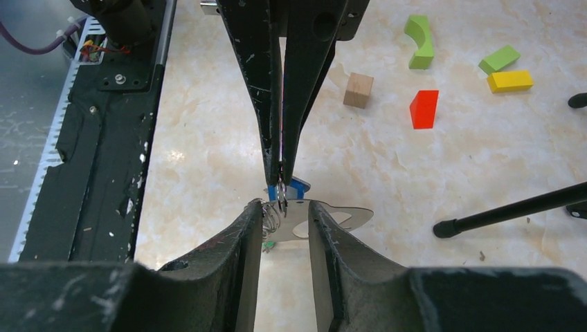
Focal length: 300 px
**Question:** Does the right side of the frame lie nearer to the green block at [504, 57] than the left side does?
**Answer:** Yes

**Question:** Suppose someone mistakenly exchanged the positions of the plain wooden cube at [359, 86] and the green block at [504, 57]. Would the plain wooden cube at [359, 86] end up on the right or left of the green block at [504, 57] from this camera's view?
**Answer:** Right

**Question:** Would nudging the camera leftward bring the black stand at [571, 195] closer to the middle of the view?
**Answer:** No

